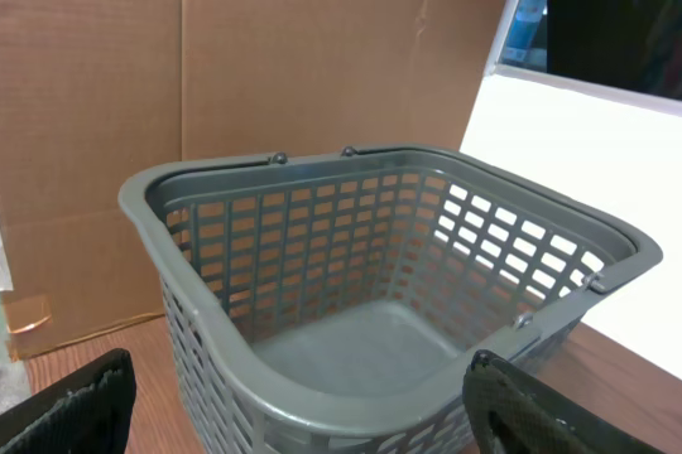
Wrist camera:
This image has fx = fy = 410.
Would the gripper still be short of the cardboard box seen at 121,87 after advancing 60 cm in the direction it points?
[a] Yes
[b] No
[b] No
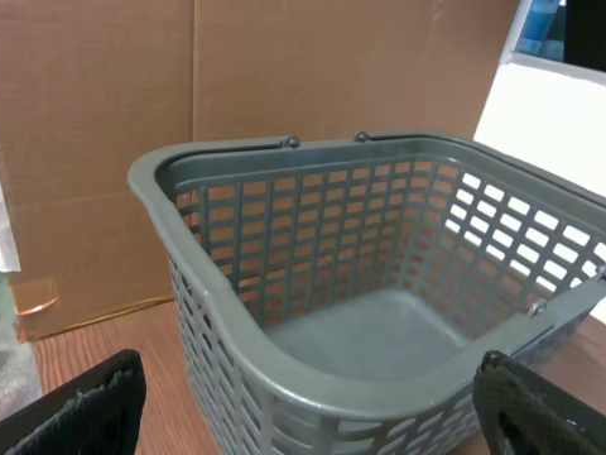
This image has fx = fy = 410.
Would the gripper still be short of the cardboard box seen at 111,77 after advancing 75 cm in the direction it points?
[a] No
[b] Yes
[a] No
